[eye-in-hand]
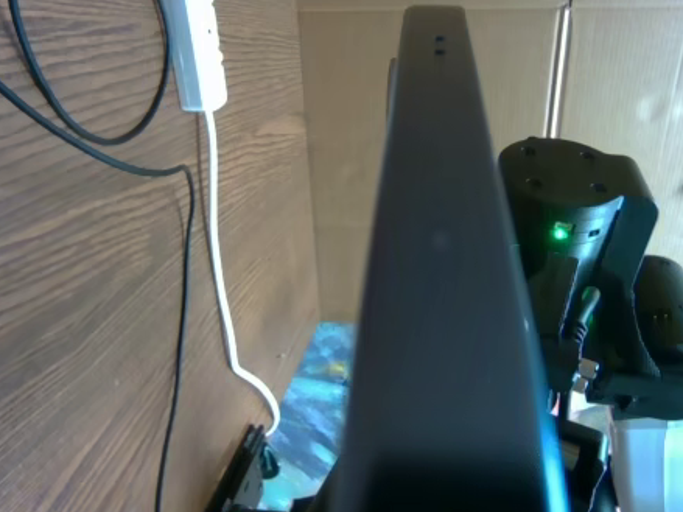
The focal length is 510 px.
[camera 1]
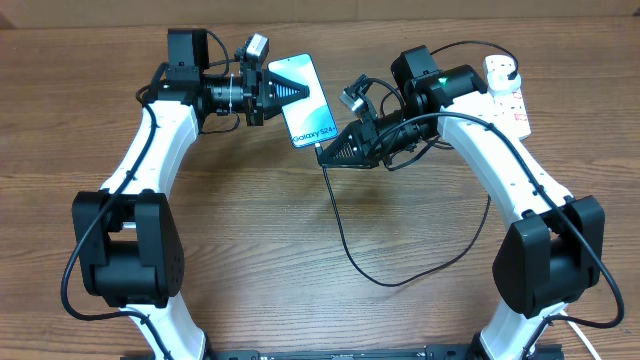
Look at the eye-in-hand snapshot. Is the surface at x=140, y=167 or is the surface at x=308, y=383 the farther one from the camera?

surface at x=308, y=383

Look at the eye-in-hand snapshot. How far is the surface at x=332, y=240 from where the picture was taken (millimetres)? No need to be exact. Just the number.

1022

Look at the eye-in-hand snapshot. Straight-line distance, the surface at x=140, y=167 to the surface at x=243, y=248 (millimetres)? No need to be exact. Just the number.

232

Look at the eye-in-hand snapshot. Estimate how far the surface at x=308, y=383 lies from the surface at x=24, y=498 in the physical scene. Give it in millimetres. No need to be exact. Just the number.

859

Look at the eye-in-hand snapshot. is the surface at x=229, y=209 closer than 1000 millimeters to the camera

yes

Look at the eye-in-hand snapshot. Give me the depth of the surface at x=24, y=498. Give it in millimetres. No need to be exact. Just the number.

329

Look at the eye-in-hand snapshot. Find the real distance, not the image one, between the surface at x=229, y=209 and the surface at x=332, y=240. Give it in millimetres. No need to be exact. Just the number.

417

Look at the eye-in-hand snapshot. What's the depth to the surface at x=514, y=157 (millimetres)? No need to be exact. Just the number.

227

